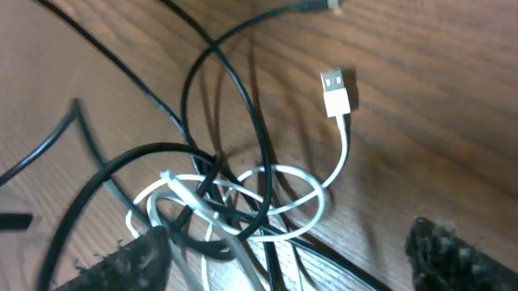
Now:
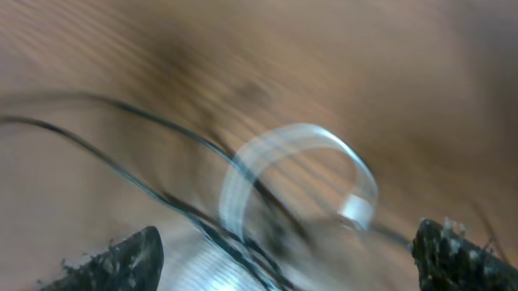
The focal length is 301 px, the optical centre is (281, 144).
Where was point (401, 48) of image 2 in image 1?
out of view
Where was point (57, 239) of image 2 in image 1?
[72, 170]
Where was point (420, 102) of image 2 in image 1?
out of view
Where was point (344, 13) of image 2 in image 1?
out of view
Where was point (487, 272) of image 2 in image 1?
on the gripper
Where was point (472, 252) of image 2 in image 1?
on the gripper
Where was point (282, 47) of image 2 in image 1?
out of view
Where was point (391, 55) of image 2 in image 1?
out of view
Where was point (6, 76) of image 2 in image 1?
[36, 22]
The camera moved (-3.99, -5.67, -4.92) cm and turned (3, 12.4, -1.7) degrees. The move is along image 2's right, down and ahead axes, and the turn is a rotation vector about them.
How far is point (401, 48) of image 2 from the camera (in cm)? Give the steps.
Same point in image 1: out of view, so can't triangulate
Depth by eye: about 25.5 cm
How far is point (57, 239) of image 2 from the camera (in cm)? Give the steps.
Same point in image 1: (72, 170)
Lens distortion: small
With the camera's turn undone = (72, 170) rotated by (-3, -12.4, 1.7) degrees = (-47, 184)
Parallax in x = -47 - 57 = -104 px
Pixels from centre = -47 - 281 = -328 px
Depth = (focal length * move right - pixels from centre * move ahead) / parallax = (301 * (-3.99) - (-328) * (-4.92)) / (-104) = (-1200.99 - 1613.76) / (-104) = -2814.75 / (-104) = 27.1 cm
